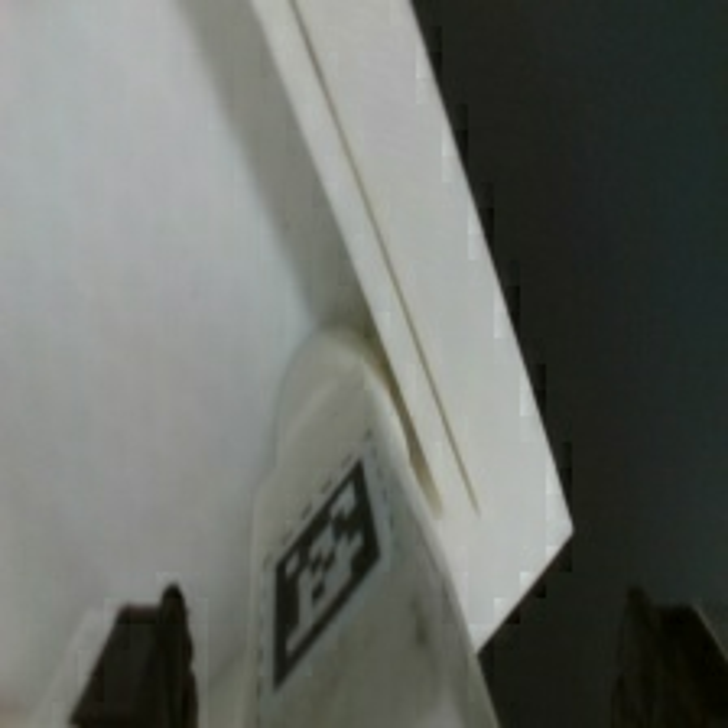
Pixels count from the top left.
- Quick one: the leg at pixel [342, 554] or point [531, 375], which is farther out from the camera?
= point [531, 375]
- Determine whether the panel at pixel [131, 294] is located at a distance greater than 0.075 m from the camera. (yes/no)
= yes
